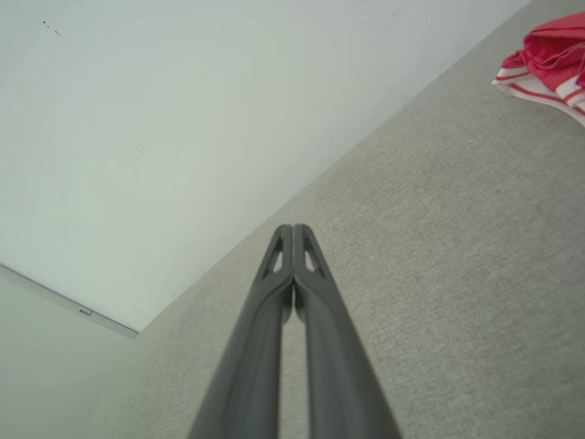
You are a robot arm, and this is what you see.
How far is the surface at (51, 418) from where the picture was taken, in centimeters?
78.8
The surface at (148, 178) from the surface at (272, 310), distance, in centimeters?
73.3
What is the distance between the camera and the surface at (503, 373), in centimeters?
14.9
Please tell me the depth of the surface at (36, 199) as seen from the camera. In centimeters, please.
75.3
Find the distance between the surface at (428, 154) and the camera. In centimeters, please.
29.0
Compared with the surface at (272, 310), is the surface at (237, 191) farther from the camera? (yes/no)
Yes
